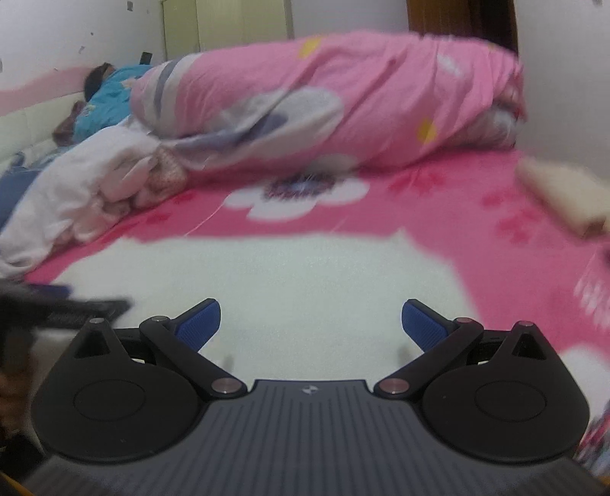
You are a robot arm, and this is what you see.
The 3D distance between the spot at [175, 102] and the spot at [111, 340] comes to 0.568 metres.
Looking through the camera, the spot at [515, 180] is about 0.476 metres away.
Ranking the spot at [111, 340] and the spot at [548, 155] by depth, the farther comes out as the spot at [548, 155].
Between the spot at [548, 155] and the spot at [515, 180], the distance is 1.214 metres.
